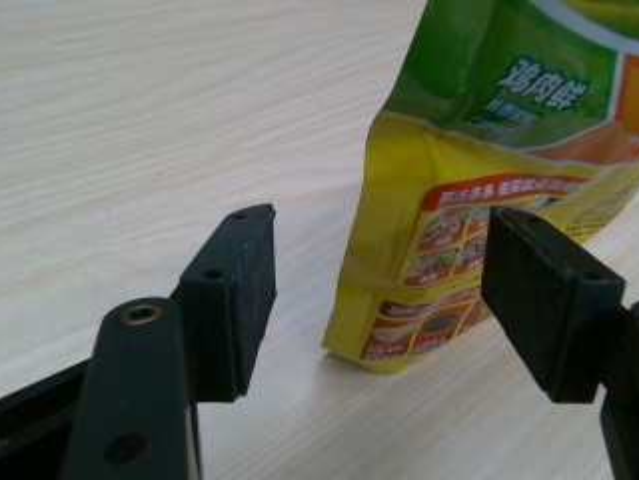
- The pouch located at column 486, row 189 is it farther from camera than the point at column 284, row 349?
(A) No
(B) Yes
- (A)
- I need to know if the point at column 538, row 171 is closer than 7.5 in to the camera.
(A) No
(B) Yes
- (B)
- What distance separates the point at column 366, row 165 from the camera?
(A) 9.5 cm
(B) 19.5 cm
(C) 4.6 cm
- (A)
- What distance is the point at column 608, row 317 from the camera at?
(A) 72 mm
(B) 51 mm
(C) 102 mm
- (A)
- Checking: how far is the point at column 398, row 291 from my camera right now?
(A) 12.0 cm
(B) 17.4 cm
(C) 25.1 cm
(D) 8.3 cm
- (A)
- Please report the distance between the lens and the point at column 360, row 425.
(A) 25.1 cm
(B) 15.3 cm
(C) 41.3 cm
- (B)
